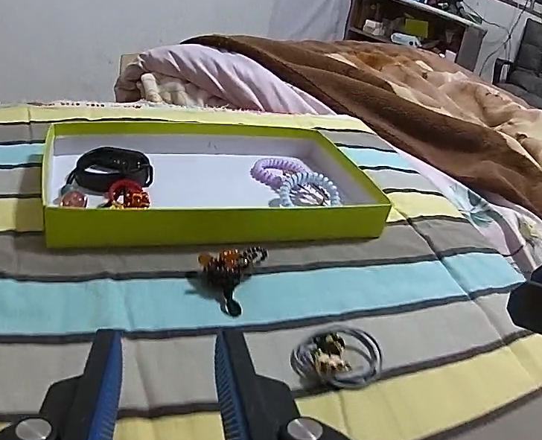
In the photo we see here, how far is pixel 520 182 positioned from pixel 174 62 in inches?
26.59

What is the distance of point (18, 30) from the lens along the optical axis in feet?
3.648

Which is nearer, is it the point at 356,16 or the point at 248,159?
the point at 248,159

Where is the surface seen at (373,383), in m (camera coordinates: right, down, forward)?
(0.065, 0.096, 0.260)

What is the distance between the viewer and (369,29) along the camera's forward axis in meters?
2.390

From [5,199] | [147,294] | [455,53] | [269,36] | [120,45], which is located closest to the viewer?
[147,294]

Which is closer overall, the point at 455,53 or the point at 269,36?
the point at 269,36

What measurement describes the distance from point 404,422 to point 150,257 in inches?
7.76

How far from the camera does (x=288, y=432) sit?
75mm

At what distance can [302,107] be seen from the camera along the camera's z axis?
0.729 meters

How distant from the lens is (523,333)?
0.329 m

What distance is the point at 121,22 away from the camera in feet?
4.542

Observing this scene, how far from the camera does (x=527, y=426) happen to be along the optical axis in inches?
9.90

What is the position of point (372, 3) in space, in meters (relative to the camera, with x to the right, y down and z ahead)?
(0.648, -1.239, 2.425)

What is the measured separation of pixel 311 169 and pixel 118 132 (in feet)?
0.658

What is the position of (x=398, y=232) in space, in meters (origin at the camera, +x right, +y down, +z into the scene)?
(0.119, 0.011, 0.414)

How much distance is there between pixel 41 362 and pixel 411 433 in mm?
209

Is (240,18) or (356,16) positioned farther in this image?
(356,16)

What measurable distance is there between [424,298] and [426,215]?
127 millimetres

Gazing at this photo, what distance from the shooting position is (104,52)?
1.395m

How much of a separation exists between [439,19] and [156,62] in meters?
2.095

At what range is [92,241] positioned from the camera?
0.293 meters

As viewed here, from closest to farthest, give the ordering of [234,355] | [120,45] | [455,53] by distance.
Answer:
[234,355]
[120,45]
[455,53]
